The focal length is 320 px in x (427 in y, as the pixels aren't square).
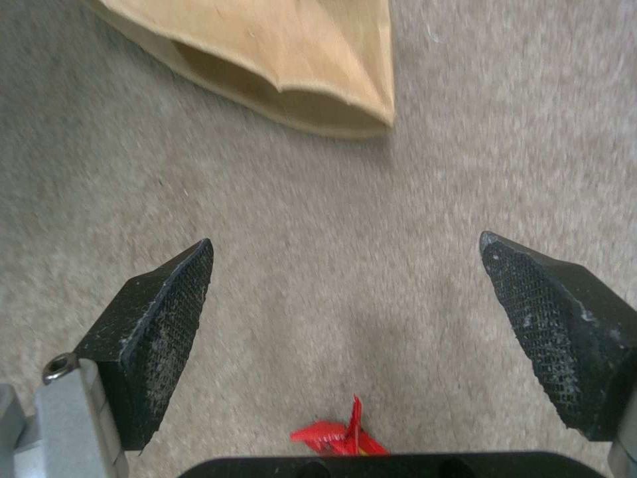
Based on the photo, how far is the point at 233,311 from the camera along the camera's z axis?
21.5cm

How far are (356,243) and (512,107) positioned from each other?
12.0 centimetres

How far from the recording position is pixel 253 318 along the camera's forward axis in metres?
0.214

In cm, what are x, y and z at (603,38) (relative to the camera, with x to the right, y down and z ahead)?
(18.0, -9.6, 20.1)

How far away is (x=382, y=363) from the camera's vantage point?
8.23 inches

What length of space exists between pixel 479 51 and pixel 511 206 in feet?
0.258

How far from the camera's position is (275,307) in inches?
8.41

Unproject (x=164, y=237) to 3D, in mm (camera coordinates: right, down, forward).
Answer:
(-106, -1, 218)

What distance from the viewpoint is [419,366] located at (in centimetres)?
20.8

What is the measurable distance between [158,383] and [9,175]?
0.235 m

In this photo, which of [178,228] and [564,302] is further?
[178,228]

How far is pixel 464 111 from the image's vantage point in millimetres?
207

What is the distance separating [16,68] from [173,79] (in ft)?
0.375

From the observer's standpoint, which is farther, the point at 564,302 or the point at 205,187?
the point at 205,187

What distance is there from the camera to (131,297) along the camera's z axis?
87mm

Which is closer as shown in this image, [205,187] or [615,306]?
[615,306]

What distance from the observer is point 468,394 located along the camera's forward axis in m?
0.205

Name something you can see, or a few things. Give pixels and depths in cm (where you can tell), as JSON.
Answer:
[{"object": "brown paper bag", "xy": [279, 60]}, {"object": "red scrap", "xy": [338, 434], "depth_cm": 19.6}]
